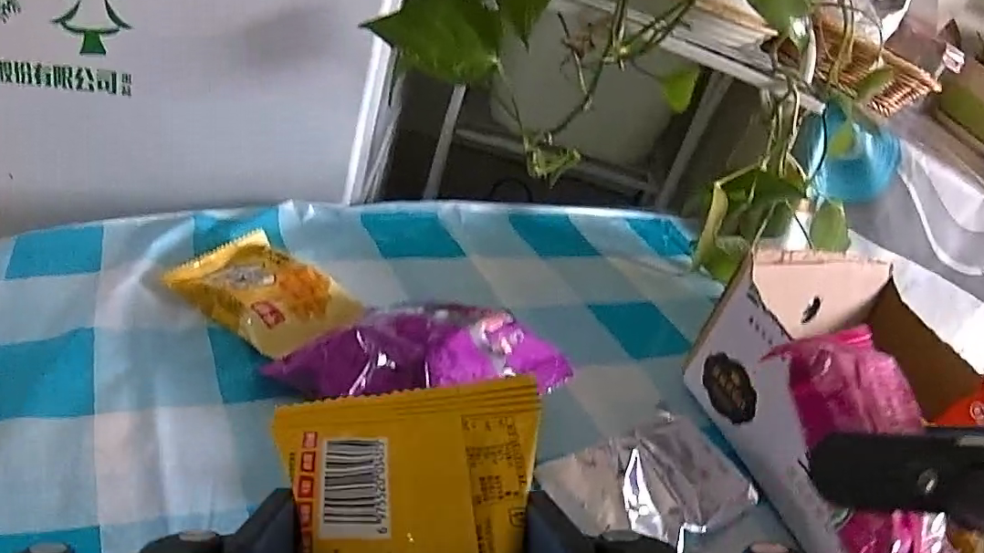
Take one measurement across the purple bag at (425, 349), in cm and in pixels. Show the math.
Actual span ≈ 11.8 cm
Edge pixels: (287, 354), (556, 346)
Apparent span = √((556 − 287)² + (354 − 346)²) = 269 px
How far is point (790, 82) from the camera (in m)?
0.370
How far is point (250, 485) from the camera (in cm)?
25.2
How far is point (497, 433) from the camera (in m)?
0.153
